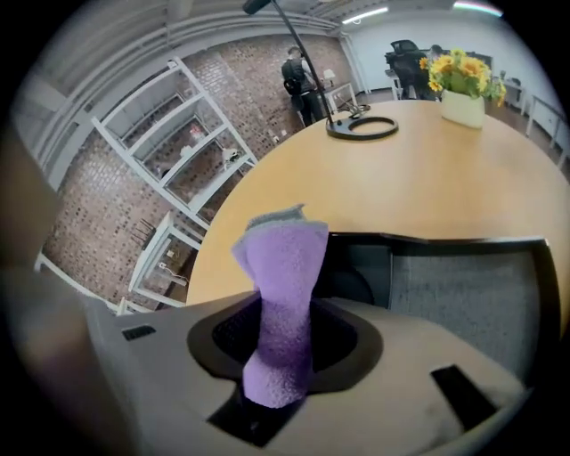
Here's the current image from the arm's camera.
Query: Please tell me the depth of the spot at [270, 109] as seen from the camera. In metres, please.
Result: Approx. 1.935 meters.
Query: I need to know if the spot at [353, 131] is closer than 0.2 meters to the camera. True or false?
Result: False.
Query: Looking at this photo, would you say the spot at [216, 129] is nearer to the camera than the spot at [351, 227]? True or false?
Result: False.
